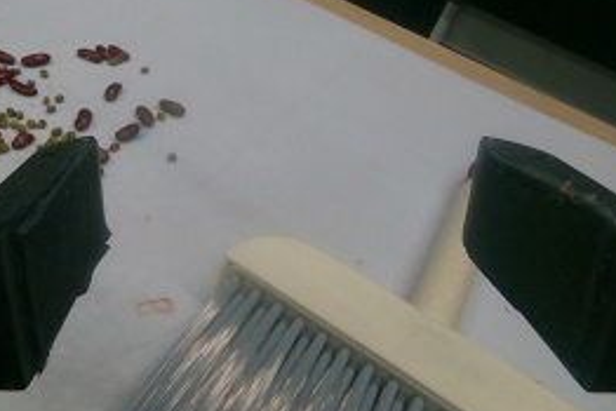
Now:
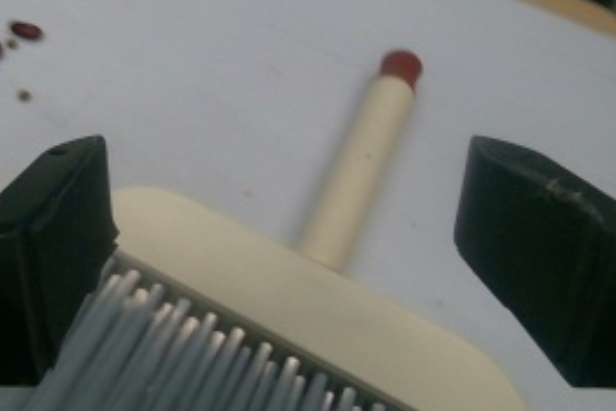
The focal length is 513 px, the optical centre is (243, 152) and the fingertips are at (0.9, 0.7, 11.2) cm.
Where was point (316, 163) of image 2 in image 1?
[417, 244]
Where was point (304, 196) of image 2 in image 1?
[410, 269]
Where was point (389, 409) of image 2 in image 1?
out of view
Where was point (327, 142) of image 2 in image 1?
[425, 230]
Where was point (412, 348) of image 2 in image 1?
[530, 400]
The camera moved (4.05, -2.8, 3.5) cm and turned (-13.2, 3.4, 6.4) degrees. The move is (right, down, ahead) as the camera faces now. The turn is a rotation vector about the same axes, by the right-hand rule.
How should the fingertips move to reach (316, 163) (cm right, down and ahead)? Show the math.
Match in image 1: (417, 244)
Lens distortion: small
With the camera's turn undone = (417, 244) rotated by (13.2, -3.4, -6.4) degrees = (384, 107)
Parallax in x = 384 - 316 = 68 px
Pixels from centre = 384 - 243 = 141 px
Depth = (focal length * move right - pixels from centre * move ahead) / parallax = (513 * 4.05 - 141 * 3.5) / 68 = (2077.65 - 493.5) / 68 = 1584.15 / 68 = 23.3 cm
Right of the camera = (x - centre x) * depth / focal length = (316 - 243) * 23.3 / 513 = 3.3 cm
Down from the camera = (y - centre y) * depth / focal length = (163 - 152) * 23.3 / 513 = 0.5 cm
From the fingertips = (right, down, depth) - fingertips = (3.3, 0.5, 23.3) - (0.9, 0.7, 11.2) = (2.4, -0.2, 12.1) cm
Between the fingers? no
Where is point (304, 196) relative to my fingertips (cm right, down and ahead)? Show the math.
Match in image 1: (410, 269)
Lens distortion: small
With the camera's turn undone = (410, 269) rotated by (13.2, -3.4, -6.4) degrees = (379, 131)
Parallax in x = 379 - 304 = 75 px
Pixels from centre = 379 - 243 = 136 px
Depth = (focal length * move right - pixels from centre * move ahead) / parallax = (513 * 4.05 - 136 * 3.5) / 75 = (2077.65 - 476) / 75 = 1601.65 / 75 = 21.4 cm
Right of the camera = (x - centre x) * depth / focal length = (304 - 243) * 21.4 / 513 = 2.5 cm
Down from the camera = (y - centre y) * depth / focal length = (196 - 152) * 21.4 / 513 = 1.8 cm
From the fingertips = (right, down, depth) - fingertips = (2.5, 1.8, 21.4) - (0.9, 0.7, 11.2) = (1.6, 1.1, 10.2) cm
Between the fingers? no
